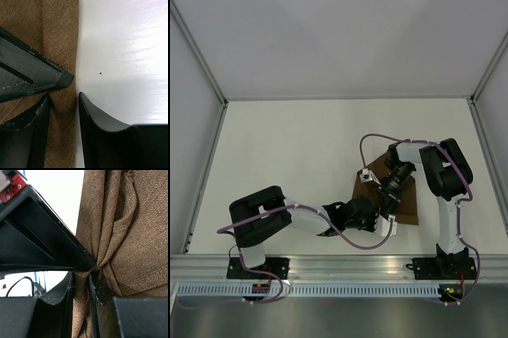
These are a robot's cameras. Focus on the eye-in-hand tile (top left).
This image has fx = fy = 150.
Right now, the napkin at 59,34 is 0.059 m from the gripper tips.
